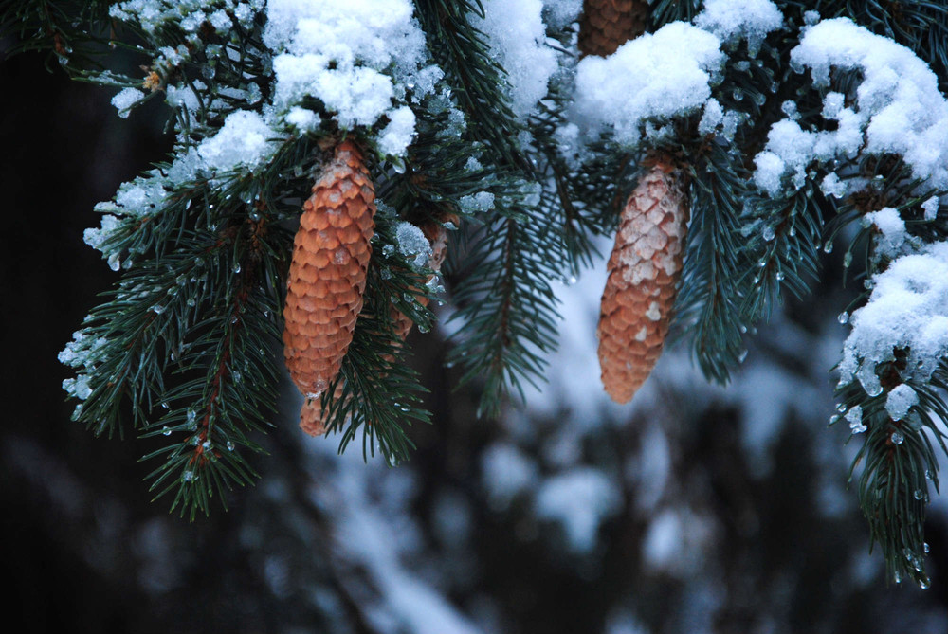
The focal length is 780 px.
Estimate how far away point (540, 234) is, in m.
0.50
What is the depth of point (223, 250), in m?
0.38
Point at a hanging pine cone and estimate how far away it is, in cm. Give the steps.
Position in the image: (329, 275)
Edge pixels: (303, 428), (349, 141)
Apparent size = √((349 − 303)² + (428 − 141)²) = 291 px
Actual size ≈ 12.8 cm
Depth = focal length × actual size / apparent size = 780 × 12.8 / 291 = 34.3 cm
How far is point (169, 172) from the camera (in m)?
0.36
